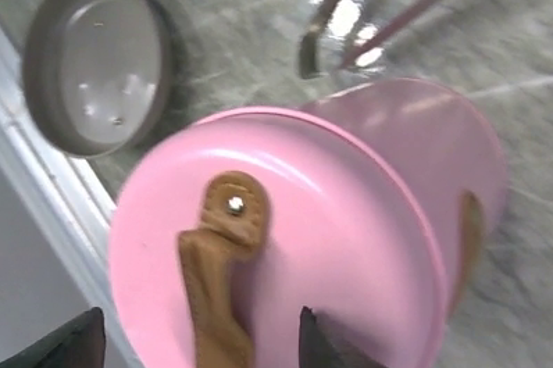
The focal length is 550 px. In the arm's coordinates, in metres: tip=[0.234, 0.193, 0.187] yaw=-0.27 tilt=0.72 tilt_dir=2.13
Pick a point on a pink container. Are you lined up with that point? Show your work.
Pink container: pixel (373, 174)
Spot straight below the gripper: (209, 315)
Offset right in the picture ~ 0.033 m
Offset up in the picture ~ 0.040 m
Picture right, in the arm's axes = (cos(yaw), sin(yaw)) = (cos(-0.27), sin(-0.27)) = (0.964, -0.267)
Picture up, in the arm's axes = (-sin(yaw), cos(yaw)) = (0.267, 0.964)
Move = offset right * picture right + offset up * picture up = 0.033 * (0.964, -0.267) + 0.040 * (0.267, 0.964) = (0.042, 0.030) m
Target = tip + move = (0.234, 0.193) + (0.042, 0.030) = (0.276, 0.223) m
Distance to move = sqrt(0.042**2 + 0.030**2) = 0.052 m
Lined up (within 0.02 m)? 0.052 >= 0.02, so no
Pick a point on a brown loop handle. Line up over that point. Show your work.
Brown loop handle: pixel (231, 233)
Spot straight below the gripper: (209, 315)
Offset right in the picture ~ 0.004 m
Offset up in the picture ~ 0.024 m
Picture right, in the arm's axes = (cos(yaw), sin(yaw)) = (cos(-0.27), sin(-0.27)) = (0.964, -0.267)
Picture up, in the arm's axes = (-sin(yaw), cos(yaw)) = (0.267, 0.964)
Move = offset right * picture right + offset up * picture up = 0.004 * (0.964, -0.267) + 0.024 * (0.267, 0.964) = (0.010, 0.022) m
Target = tip + move = (0.234, 0.193) + (0.010, 0.022) = (0.244, 0.215) m
Distance to move = sqrt(0.010**2 + 0.022**2) = 0.024 m
Lined up before moving (within 0.02 m)? 0.024 >= 0.02, so no
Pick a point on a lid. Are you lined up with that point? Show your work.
Lid: pixel (95, 53)
Spot straight below the gripper: (209, 315)
Offset right in the picture ~ -0.209 m
Offset up in the picture ~ 0.055 m
Picture right, in the arm's axes = (cos(yaw), sin(yaw)) = (cos(-0.27), sin(-0.27)) = (0.964, -0.267)
Picture up, in the arm's axes = (-sin(yaw), cos(yaw)) = (0.267, 0.964)
Move = offset right * picture right + offset up * picture up = -0.209 * (0.964, -0.267) + 0.055 * (0.267, 0.964) = (-0.187, 0.109) m
Target = tip + move = (0.234, 0.193) + (-0.187, 0.109) = (0.047, 0.302) m
Distance to move = sqrt((-0.187)**2 + 0.109**2) = 0.216 m
Lined up (within 0.02 m)? 0.216 >= 0.02, so no
